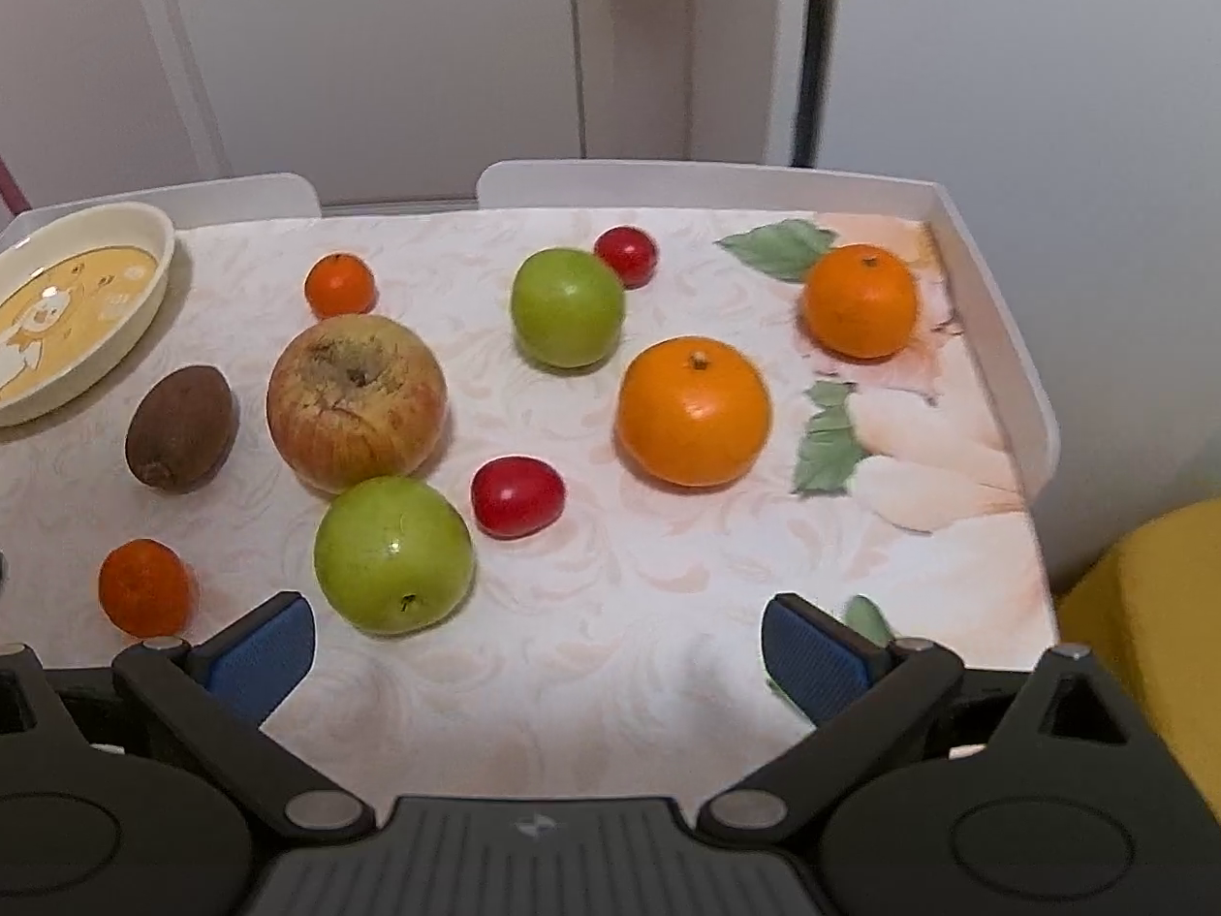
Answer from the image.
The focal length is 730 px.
After rotating the image 180 degrees, does the kiwi appear to the left of the little red fruit seen at (515, 491)?
a: no
b: yes
a
A pointer held at the green apple seen at (391, 549) should indicate the kiwi. Which way in the image does it aim horizontally, right or left?
a: left
b: right
a
Is the left half of the image free of the green apple seen at (391, 549)?
a: no
b: yes
a
